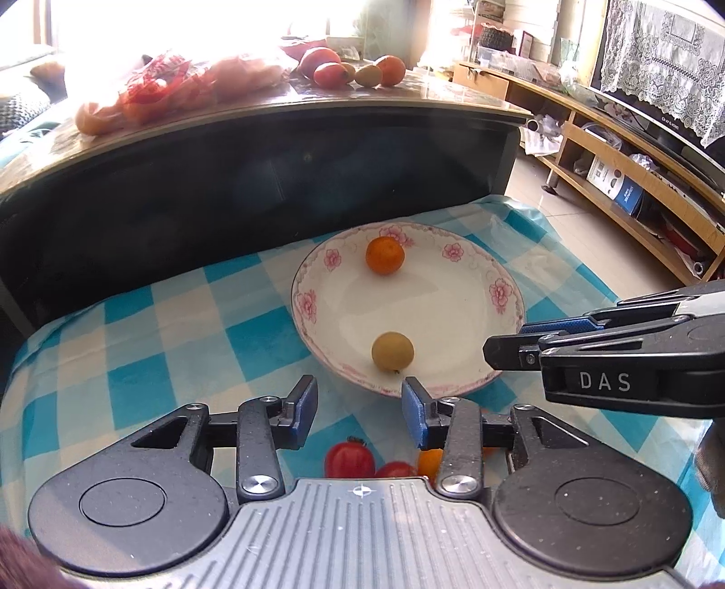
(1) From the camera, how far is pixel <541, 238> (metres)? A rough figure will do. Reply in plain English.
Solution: 0.34 m or so.
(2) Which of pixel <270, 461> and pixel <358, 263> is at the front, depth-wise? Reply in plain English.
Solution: Going with pixel <270, 461>.
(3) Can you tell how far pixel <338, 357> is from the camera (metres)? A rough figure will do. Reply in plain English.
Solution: I'd estimate 0.22 m.
